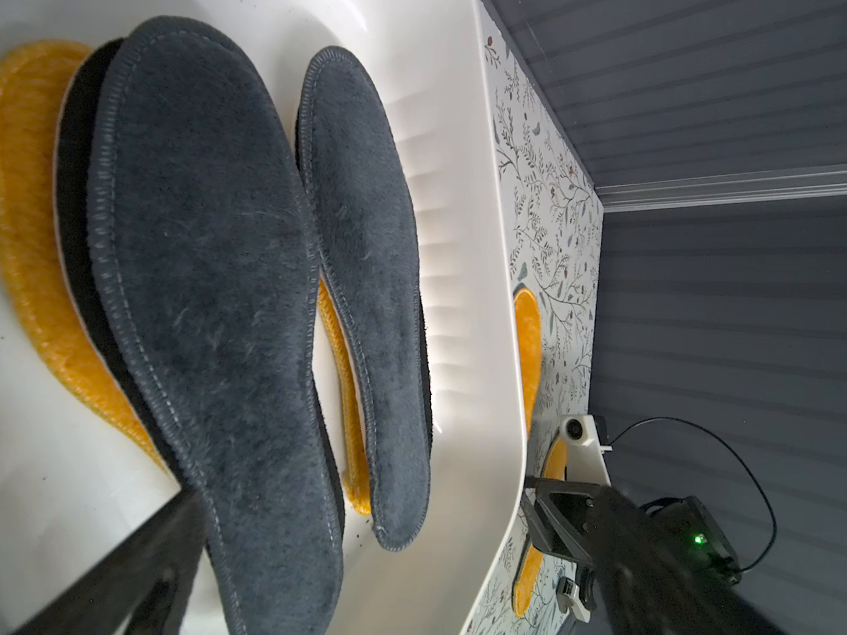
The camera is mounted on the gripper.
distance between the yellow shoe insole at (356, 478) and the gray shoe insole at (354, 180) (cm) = 15.9
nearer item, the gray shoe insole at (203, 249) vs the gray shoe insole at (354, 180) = gray shoe insole at (203, 249)
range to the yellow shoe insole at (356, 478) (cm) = 22.8
